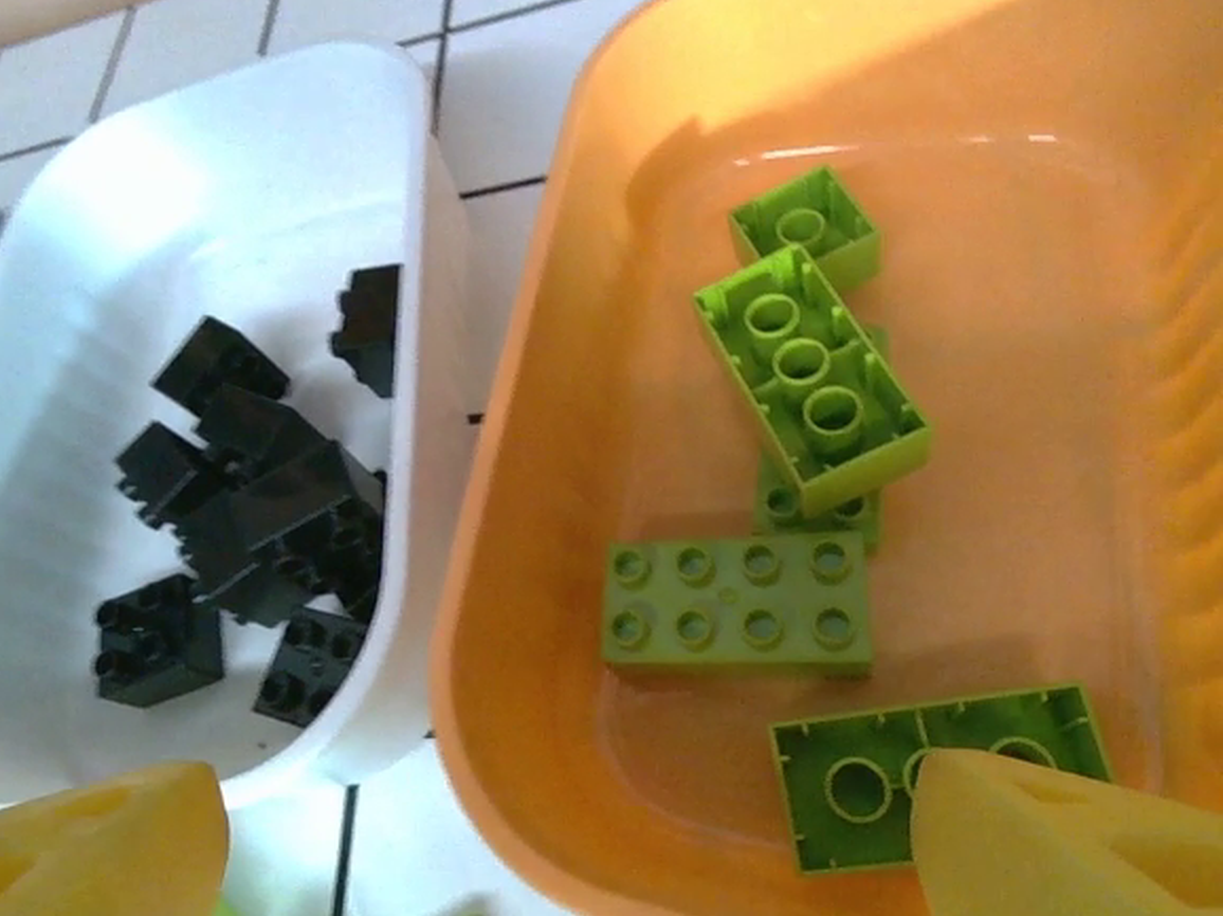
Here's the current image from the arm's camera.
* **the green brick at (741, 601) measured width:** 3.2 centimetres
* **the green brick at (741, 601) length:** 6.2 centimetres
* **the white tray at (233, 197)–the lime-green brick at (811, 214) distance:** 22.0 centimetres
